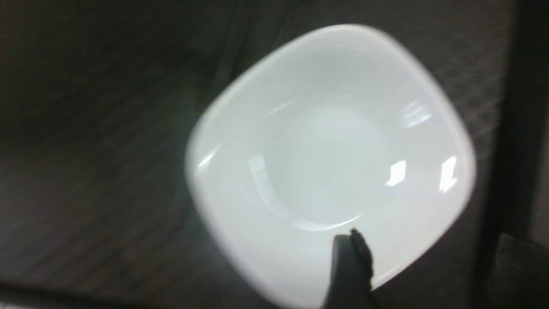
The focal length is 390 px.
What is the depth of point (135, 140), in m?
0.25
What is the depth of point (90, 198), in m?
0.24
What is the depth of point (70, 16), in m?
0.26
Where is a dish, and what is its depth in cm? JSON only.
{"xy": [330, 162], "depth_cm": 23.4}
